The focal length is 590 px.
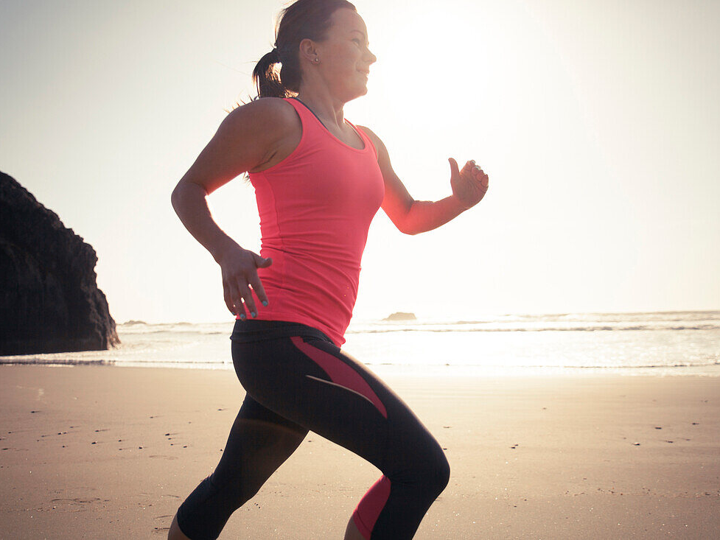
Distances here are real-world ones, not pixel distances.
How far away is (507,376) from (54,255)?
523 inches

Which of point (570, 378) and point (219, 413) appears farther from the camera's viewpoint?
point (570, 378)

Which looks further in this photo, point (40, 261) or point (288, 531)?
point (40, 261)

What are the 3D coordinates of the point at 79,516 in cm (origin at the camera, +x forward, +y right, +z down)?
(270, -130, 114)

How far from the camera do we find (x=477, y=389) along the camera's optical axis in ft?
22.6

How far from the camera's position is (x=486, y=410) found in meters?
5.41

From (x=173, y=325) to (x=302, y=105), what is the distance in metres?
45.1

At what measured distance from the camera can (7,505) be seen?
2832 mm

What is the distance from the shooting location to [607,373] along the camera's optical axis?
28.0 ft

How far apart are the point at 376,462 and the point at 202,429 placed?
12.6 feet

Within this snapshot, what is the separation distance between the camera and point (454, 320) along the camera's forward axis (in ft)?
130

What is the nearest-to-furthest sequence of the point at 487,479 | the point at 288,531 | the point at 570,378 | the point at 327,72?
the point at 327,72, the point at 288,531, the point at 487,479, the point at 570,378

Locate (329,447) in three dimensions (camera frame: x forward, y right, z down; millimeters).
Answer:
(4100, -217, 1242)

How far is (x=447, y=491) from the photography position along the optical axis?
10.2ft

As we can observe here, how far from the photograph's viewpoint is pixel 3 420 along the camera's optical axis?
504cm

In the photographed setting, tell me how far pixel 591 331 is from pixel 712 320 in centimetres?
857

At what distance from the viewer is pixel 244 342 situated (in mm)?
1392

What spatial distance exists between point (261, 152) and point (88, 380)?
24.9ft

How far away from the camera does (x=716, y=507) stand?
9.16 feet

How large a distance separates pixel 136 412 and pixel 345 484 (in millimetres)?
2983

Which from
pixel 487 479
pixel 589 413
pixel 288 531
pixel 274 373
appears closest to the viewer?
pixel 274 373

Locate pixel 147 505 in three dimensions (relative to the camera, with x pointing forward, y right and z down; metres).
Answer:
(2.87, -1.04, 1.15)

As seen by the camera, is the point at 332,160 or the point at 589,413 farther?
the point at 589,413
